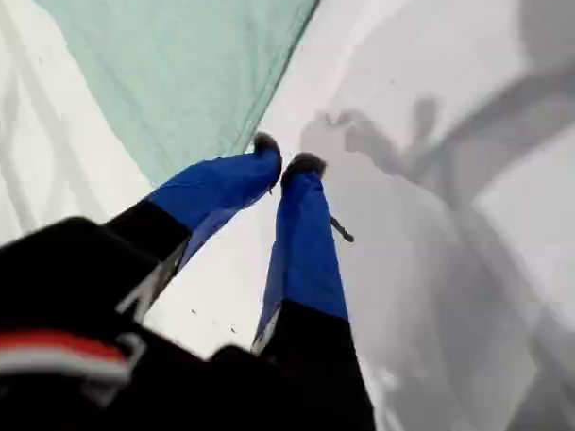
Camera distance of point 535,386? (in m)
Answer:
0.144 m.
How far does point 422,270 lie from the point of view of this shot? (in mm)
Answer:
163 mm.
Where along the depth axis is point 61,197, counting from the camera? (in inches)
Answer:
14.9 in.
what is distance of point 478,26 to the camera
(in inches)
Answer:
5.2 in.
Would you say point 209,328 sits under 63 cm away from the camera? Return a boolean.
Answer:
True
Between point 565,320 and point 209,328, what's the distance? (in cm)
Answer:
17.7 cm.
